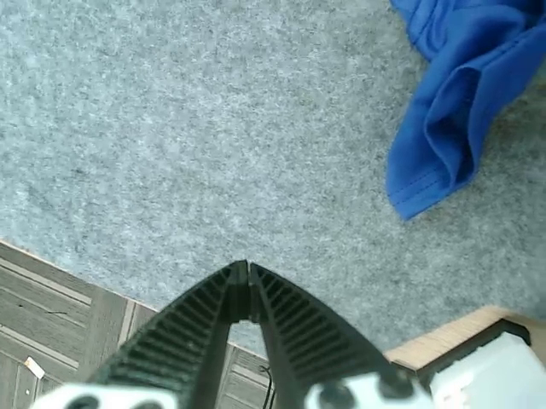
Could you estimate how far the spot at pixel <521, 253> is from the camera, in m? Just the number.
0.20

Which sits further from the lens, the spot at pixel <155, 296> or the spot at pixel <426, 249>?
spot at pixel <155, 296>

what is distance of the spot at pixel <44, 307> to the camera
(Unit: m) Just the number.
1.12

I want to know how far the spot at pixel <44, 307> is from the spot at pixel <513, 362>. (Unit: m) Just the number.
1.22

What's the camera's distance to the spot at pixel <290, 194>, in m? Just the number.
0.23

Depth to the spot at pixel <326, 78>, please. (Unit: m) Just the number.
0.21

how far is it the spot at pixel <426, 249> to the spot at pixel <326, 78>
(Unit: m) Just the number.
0.11

